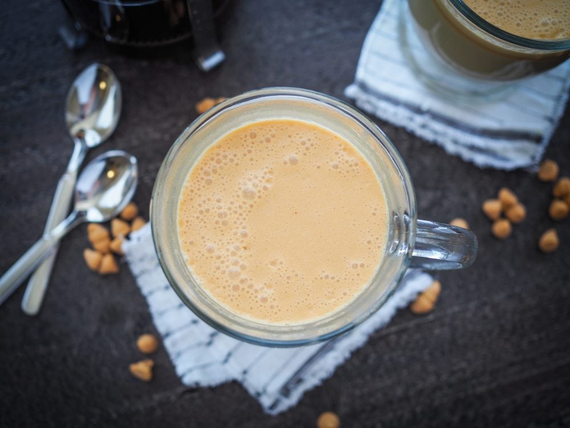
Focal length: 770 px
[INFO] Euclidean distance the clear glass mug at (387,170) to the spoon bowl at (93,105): 0.15 m
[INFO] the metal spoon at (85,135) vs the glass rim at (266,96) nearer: the glass rim
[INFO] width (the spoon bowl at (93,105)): 0.03 m
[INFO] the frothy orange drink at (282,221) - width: 0.09 m
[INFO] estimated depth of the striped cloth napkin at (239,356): 0.37 m
